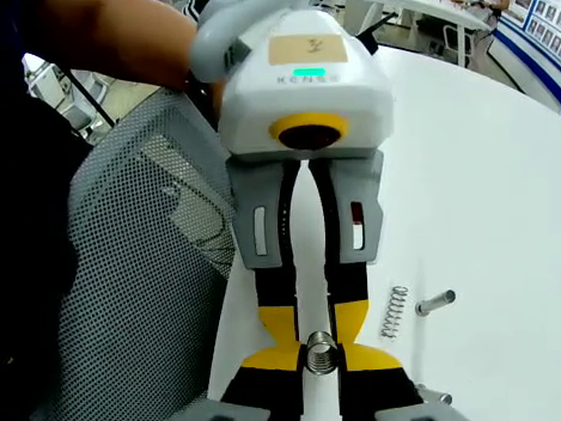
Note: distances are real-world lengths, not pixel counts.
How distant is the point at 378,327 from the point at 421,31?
8.573 ft

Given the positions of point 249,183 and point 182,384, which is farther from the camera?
point 182,384

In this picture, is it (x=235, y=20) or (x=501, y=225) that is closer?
(x=235, y=20)

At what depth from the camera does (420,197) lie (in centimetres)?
27.7

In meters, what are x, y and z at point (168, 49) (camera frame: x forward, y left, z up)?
(0.172, 0.104, 0.139)

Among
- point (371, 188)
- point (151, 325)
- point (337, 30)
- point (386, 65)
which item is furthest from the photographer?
point (386, 65)

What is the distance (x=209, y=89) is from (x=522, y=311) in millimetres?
396

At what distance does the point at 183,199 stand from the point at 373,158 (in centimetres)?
19.6

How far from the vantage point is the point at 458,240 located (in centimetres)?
24.1

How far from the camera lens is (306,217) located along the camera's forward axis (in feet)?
0.92

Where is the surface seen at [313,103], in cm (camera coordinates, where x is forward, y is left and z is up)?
(7.2, -0.9, 3.3)

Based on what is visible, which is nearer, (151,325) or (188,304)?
(151,325)

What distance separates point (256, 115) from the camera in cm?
7.7

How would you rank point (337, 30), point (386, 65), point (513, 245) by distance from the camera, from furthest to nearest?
1. point (386, 65)
2. point (513, 245)
3. point (337, 30)

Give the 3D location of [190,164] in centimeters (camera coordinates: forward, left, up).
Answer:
(25.3, 9.6, 4.9)

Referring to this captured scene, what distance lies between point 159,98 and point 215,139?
0.08 metres

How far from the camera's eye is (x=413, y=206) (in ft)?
0.89

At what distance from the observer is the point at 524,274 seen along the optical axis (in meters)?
0.20

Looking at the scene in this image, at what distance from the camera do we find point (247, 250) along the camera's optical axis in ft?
0.44

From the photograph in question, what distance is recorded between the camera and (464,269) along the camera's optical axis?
0.729 feet

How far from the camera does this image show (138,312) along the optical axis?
193mm

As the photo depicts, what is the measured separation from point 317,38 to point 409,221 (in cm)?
24.4

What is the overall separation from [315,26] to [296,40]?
0.037ft
